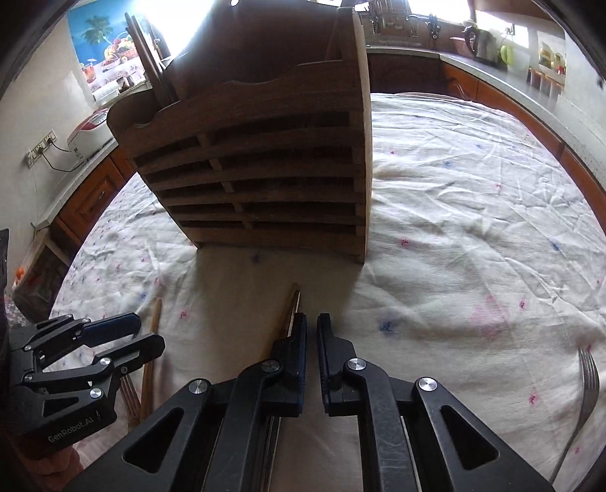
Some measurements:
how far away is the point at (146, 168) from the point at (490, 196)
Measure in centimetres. Somewhere around 26.8 cm.
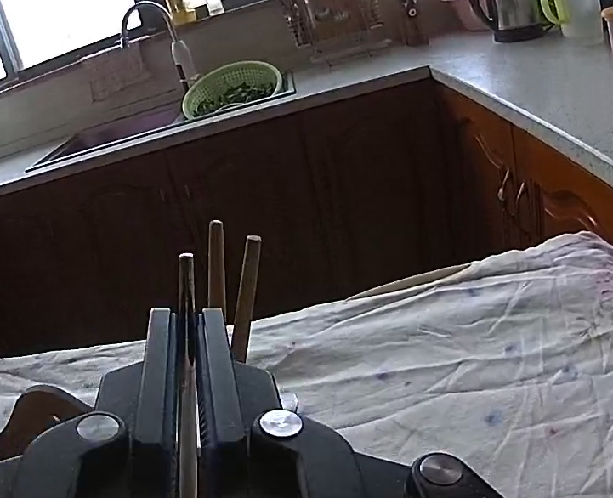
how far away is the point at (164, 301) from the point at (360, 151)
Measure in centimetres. Somewhere around 70.0 cm.
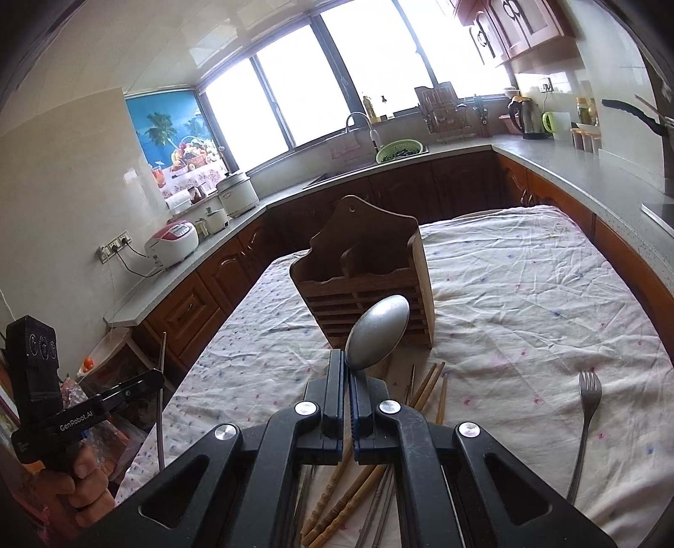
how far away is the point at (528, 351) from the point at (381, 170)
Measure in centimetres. Somewhere around 127.5 cm.
